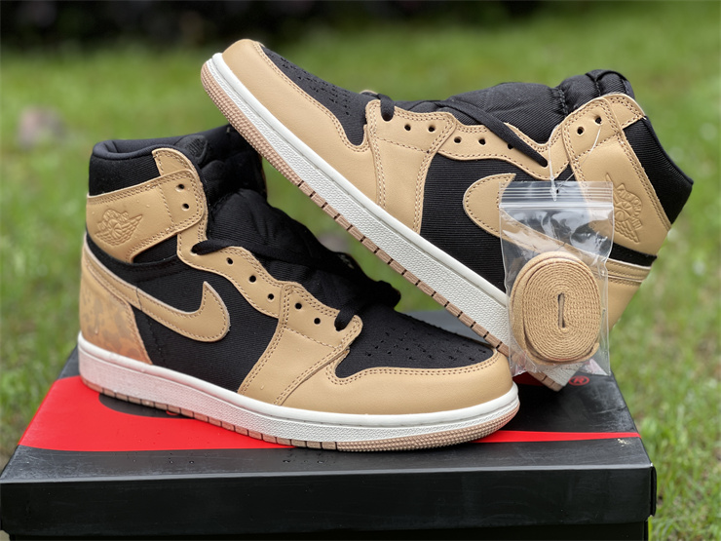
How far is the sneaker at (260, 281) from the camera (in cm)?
78.3
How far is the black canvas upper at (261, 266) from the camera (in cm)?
78.2
